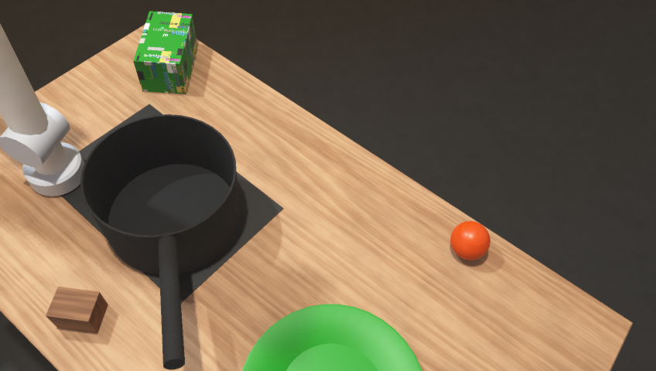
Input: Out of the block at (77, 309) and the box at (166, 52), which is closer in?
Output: The block
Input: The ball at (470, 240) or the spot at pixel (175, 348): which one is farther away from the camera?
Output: The ball at (470, 240)
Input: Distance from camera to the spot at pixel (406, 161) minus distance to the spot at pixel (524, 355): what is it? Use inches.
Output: About 43.6in
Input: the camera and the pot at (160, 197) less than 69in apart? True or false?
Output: True
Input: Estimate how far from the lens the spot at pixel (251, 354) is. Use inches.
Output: About 27.0in
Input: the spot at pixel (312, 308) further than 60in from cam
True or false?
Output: False
